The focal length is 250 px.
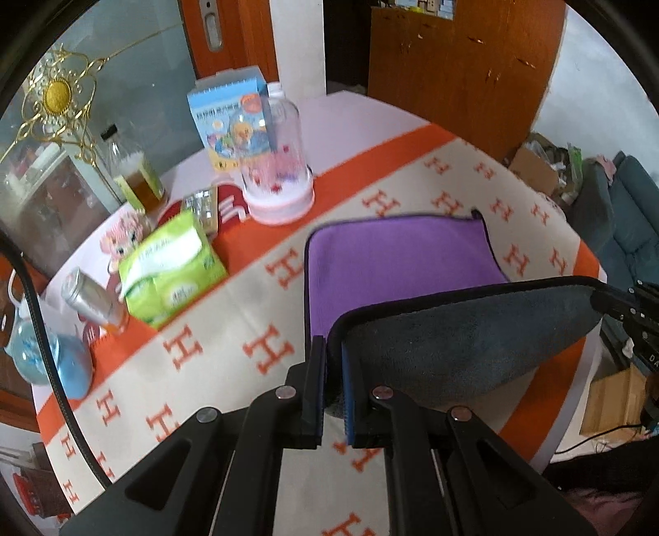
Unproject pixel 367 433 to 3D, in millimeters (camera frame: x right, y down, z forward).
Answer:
(12, 45, 64)

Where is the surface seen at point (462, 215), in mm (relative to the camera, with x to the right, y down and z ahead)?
(221, -105, 366)

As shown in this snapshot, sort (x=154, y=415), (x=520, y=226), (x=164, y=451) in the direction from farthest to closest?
1. (x=520, y=226)
2. (x=154, y=415)
3. (x=164, y=451)

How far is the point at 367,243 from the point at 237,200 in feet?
0.757

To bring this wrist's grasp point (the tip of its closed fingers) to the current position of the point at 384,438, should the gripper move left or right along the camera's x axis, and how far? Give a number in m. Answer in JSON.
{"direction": "right", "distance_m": 0.017}

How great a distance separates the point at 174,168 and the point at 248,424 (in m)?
0.597

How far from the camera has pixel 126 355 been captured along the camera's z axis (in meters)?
0.264

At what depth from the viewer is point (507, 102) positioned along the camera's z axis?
103.5 centimetres

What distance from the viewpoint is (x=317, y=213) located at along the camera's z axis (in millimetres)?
369

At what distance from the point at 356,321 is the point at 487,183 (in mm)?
468

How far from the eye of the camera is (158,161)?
18.60 inches

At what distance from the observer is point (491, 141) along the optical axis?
1351mm

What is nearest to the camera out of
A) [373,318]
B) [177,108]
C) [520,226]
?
[373,318]

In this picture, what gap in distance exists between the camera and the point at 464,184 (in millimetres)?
404

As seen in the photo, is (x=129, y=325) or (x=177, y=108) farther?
(x=177, y=108)

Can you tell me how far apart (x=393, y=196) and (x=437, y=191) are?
0.085m

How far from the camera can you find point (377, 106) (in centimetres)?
56.4

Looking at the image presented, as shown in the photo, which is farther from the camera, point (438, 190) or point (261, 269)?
point (438, 190)

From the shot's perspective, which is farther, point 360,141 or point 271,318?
point 360,141

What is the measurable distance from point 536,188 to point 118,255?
1.908 meters

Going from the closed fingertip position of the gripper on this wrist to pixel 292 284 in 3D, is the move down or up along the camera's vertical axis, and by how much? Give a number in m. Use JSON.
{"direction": "up", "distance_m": 0.028}

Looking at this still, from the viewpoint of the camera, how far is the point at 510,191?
0.402m

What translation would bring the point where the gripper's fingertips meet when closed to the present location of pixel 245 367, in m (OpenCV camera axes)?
(-0.093, 0.065, 0.134)

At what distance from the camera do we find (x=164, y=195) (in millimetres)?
390

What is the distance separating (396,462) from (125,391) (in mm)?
369

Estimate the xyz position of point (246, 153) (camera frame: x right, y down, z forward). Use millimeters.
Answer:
(-96, -150, 265)

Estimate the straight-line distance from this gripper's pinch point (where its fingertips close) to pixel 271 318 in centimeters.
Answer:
17.5
